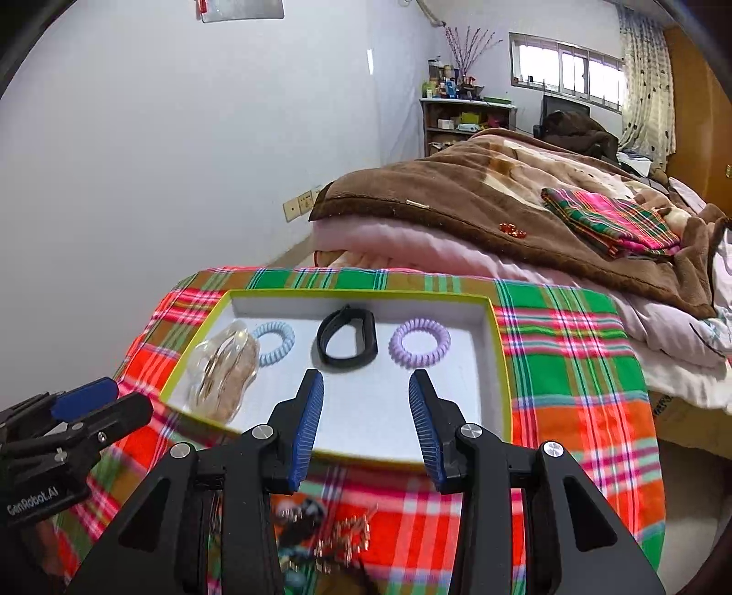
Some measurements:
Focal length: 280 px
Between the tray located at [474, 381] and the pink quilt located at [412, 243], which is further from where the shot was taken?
the pink quilt
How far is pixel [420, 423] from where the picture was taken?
9.7 cm
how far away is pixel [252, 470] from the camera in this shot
6.1 cm
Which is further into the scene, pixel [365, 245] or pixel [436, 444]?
pixel [365, 245]
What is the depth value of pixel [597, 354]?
20.7 cm
